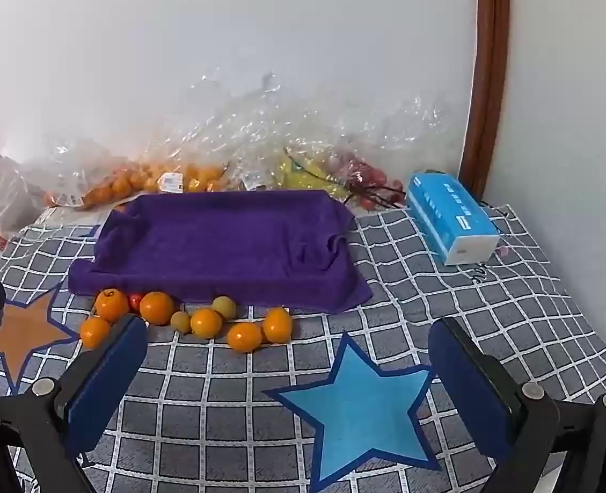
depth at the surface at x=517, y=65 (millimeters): 484
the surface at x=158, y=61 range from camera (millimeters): 525
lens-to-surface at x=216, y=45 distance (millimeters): 524
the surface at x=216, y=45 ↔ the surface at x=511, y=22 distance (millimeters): 601
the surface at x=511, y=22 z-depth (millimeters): 452
